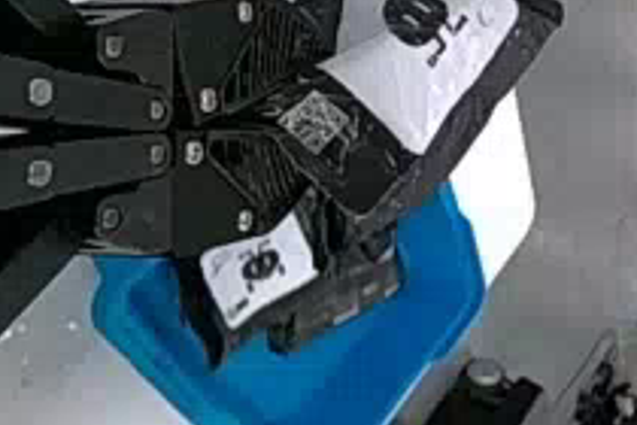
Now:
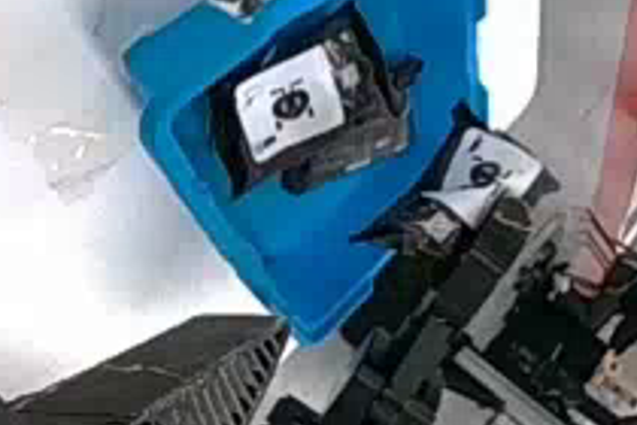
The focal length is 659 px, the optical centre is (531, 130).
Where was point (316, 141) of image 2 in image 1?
[292, 297]
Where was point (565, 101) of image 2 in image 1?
[595, 215]
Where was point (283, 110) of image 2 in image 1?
[253, 272]
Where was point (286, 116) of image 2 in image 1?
[257, 278]
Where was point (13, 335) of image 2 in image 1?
out of view
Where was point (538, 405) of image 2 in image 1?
out of view
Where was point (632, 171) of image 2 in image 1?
out of view
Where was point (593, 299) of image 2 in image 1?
out of view
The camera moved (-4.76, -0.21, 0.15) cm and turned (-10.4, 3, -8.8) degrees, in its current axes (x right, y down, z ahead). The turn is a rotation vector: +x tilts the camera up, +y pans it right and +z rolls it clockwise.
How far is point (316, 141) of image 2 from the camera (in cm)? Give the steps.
Match in image 1: (292, 297)
Lens distortion: small
Without the rotation = (292, 297) rotated by (10.4, -3, 8.8) degrees = (245, 136)
Shift in x = 245 - 316 = -71 px
Pixels from centre = 245 - 531 = -286 px
Depth = (focal length · move right - pixels from centre · move ahead) / shift = (659 · (-4.76) - (-286) · 0.15) / (-71) = (-3136.84 - (-42.9)) / (-71) = -3093.94 / (-71) = 43.6 cm
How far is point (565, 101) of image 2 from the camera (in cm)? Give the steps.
Match in image 1: (595, 215)
Lens distortion: small
Without the rotation = (595, 215) rotated by (10.4, -3, 8.8) degrees = (556, 101)
Shift in x = 556 - 565 = -9 px, too small to triangulate
Depth ≈ 345.4 cm
